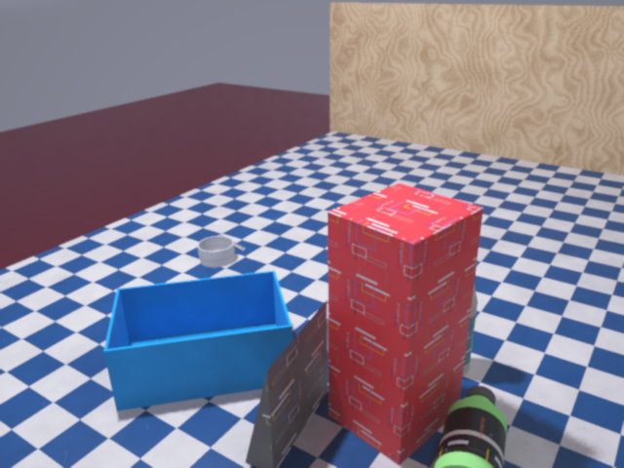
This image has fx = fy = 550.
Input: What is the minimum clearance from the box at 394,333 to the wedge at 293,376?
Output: 0.017 m.
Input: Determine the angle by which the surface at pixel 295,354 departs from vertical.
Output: 0 degrees.
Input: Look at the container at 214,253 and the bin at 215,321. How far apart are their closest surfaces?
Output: 0.178 m.
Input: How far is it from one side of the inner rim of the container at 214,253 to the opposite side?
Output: 0.056 m.
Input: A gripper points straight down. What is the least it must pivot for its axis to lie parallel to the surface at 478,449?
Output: 78 degrees.
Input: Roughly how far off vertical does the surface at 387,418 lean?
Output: 0 degrees.
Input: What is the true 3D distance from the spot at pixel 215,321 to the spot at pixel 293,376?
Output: 0.234 m.
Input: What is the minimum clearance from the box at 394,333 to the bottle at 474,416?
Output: 0.006 m.
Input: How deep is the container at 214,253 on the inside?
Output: 0.026 m.
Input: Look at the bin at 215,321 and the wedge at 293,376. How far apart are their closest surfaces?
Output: 0.008 m.
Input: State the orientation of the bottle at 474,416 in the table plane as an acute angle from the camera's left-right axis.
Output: 68 degrees.
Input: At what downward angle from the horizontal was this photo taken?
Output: 25 degrees.
